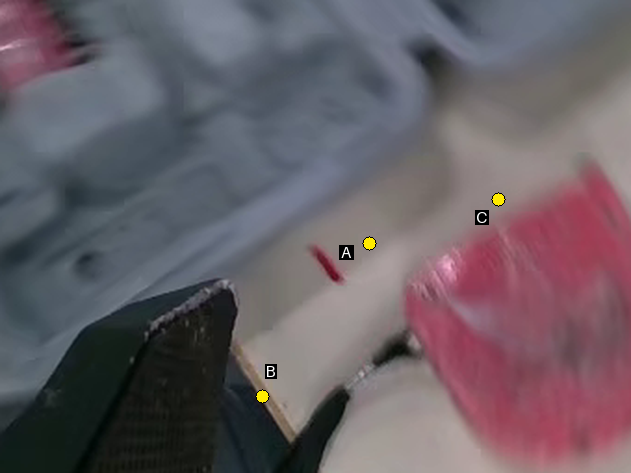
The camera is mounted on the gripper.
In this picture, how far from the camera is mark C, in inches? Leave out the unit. 6.9
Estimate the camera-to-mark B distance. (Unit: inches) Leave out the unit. 6.8
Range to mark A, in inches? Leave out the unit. 7.0
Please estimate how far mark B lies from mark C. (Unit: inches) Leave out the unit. 2.9
